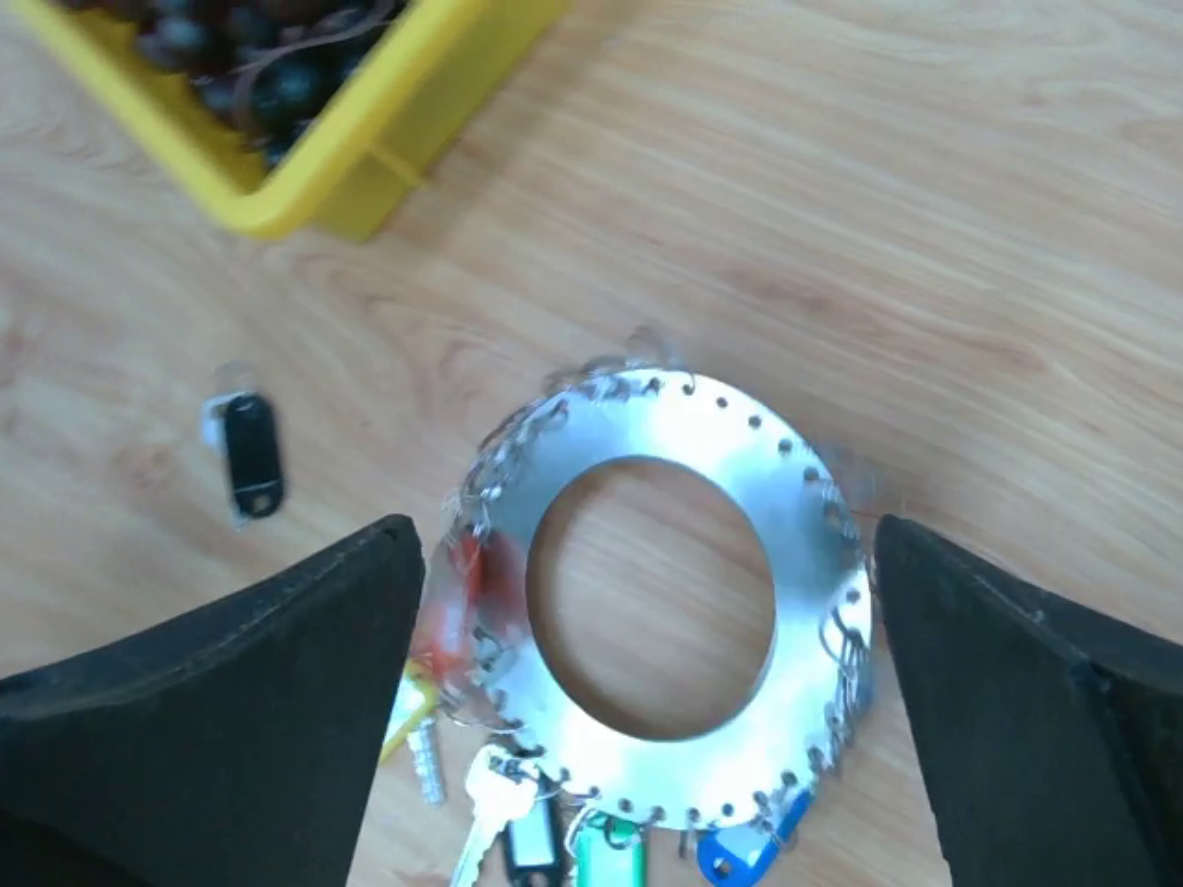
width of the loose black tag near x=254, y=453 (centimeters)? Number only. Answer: 2.8
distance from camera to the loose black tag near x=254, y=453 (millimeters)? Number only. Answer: 305
